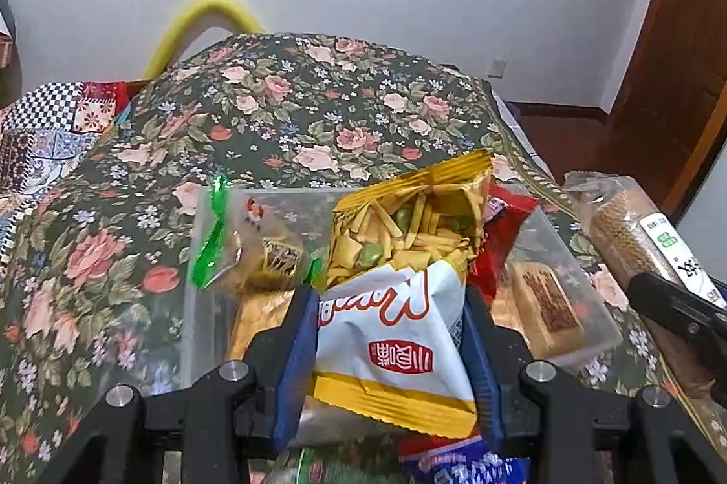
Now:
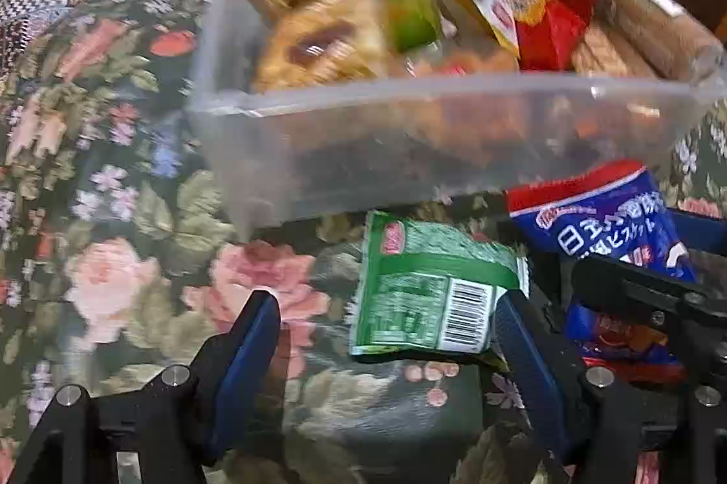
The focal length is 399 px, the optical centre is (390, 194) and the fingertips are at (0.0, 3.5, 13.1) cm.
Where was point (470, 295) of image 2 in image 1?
out of view
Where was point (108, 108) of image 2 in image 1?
[114, 335]
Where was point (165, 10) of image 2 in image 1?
[154, 225]
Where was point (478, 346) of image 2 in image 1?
out of view
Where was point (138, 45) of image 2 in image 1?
[132, 272]
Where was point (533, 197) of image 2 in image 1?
[419, 445]
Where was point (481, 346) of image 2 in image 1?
out of view
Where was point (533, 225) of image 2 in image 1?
[416, 468]
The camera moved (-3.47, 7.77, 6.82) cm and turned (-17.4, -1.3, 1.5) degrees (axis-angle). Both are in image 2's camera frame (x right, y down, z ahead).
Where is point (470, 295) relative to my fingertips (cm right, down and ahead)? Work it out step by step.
In image 1: out of view, so can't triangulate
Depth ≈ 13.0 cm
Right of the camera = (x − centre x) × depth / focal length = (470 − 390) × 13.0 / 399 = 2.6 cm
Down from the camera = (y − centre y) × depth / focal length = (295 − 194) × 13.0 / 399 = 3.3 cm
From the fingertips = (right, down, depth) − fingertips = (2.6, 3.3, 13.0) − (0.0, 3.5, 13.1) = (2.6, -0.2, -0.1) cm
Between the fingers? maybe
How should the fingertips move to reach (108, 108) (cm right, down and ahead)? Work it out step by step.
In image 1: (114, 335)
Lens distortion: too large to triangulate
Depth ≈ 17.1 cm
Right of the camera ≈ -15.1 cm
Down from the camera ≈ -4.6 cm
From the fingertips = (right, down, depth) − fingertips = (-15.1, -4.6, 17.1) − (0.0, 3.5, 13.1) = (-15.1, -8.1, 4.0) cm
Between the fingers? no
